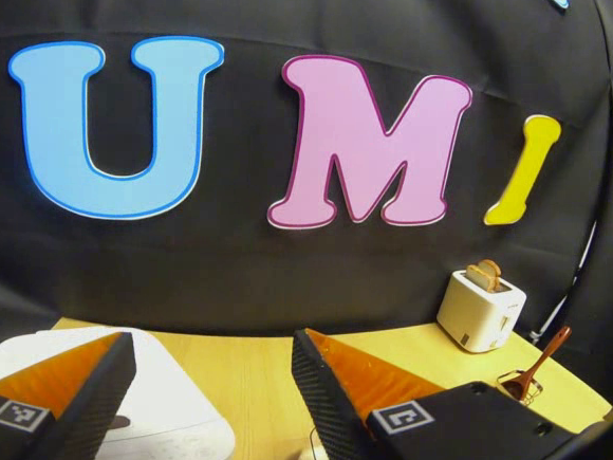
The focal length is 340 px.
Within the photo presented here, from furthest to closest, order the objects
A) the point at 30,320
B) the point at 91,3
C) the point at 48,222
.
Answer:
the point at 30,320
the point at 48,222
the point at 91,3

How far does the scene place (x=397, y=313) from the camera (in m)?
0.79

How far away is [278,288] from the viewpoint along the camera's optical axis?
0.65m

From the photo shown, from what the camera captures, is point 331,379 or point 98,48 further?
point 98,48

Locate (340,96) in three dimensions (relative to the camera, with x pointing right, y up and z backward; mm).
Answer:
(59, 216, -462)

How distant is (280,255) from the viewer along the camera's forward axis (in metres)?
0.60

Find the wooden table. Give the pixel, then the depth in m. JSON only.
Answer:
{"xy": [259, 388], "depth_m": 0.600}

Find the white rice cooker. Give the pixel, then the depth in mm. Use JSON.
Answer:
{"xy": [174, 436], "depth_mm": 283}

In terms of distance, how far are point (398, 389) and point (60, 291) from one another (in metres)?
0.69

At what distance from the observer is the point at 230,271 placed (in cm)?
59.7

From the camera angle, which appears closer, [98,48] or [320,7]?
[98,48]

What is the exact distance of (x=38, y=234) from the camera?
45.5 cm

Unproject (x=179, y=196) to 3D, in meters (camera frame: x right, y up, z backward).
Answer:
(-0.190, 0.056, -0.480)

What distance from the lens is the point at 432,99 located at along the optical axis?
0.50 meters

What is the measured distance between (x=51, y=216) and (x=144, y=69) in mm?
318

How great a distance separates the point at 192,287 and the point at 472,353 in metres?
0.69

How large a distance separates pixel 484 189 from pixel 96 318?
83.9cm

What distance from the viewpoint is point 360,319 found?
0.77 m

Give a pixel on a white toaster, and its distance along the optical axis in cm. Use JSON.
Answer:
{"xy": [479, 309], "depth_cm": 67.4}

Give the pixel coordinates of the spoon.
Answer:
(536, 369)

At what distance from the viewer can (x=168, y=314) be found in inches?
24.90
